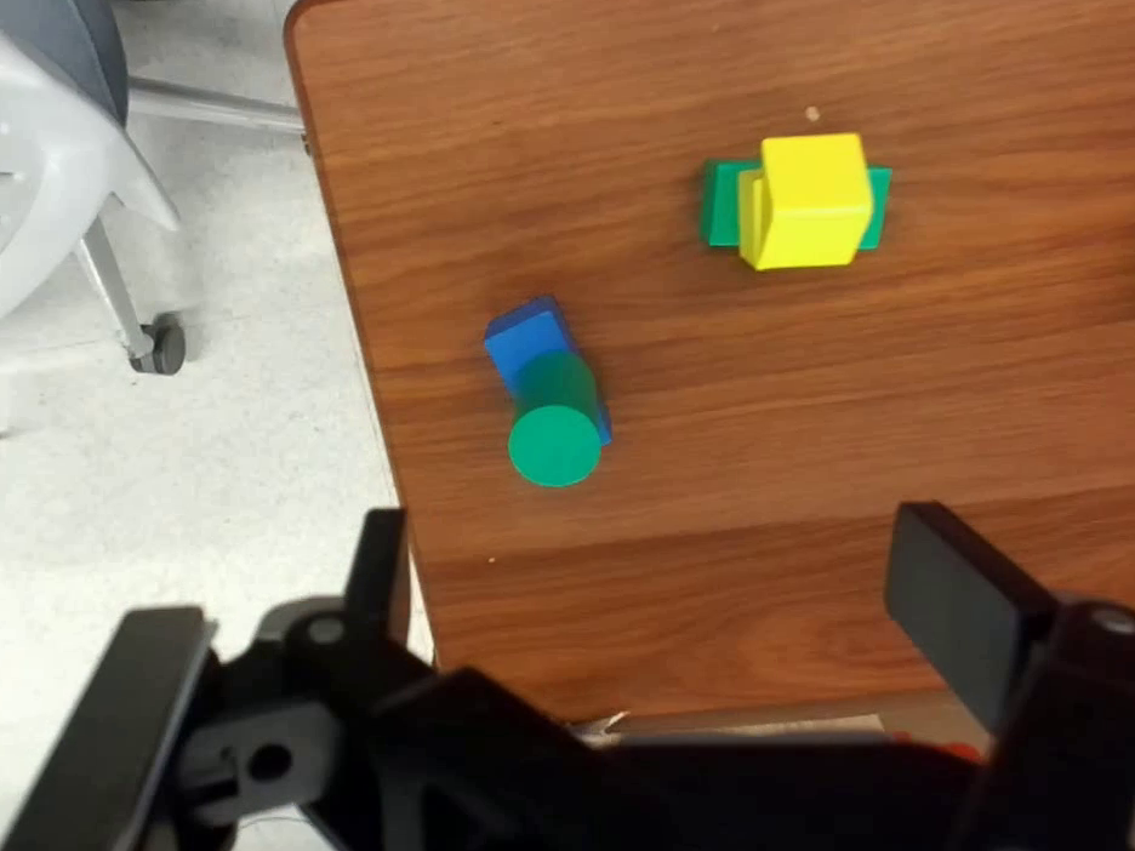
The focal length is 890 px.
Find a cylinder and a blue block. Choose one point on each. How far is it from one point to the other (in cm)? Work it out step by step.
Cylinder: at (554, 420), depth ≈ 28.0 cm
Blue block: at (529, 335), depth ≈ 33.6 cm
Gap in the image plane ≈ 3.4 cm
Depth gap = 33.6 - 28.0 = 5.6 cm
Distance = sqrt(gap in the image plane^2 + depth gap^2) = sqrt(3.4^2 + 5.6^2) = 6.6 cm
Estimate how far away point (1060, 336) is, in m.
0.35
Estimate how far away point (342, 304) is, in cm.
116.3
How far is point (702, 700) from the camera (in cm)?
42.1
